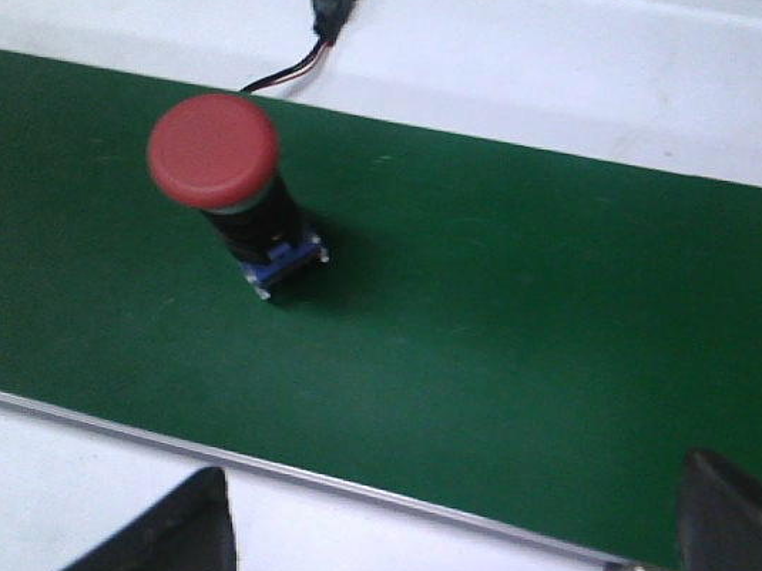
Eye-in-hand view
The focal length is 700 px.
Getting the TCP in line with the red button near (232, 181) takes 6.2 centimetres left and 3.9 centimetres up.
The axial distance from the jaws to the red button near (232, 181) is 9.3 centimetres.
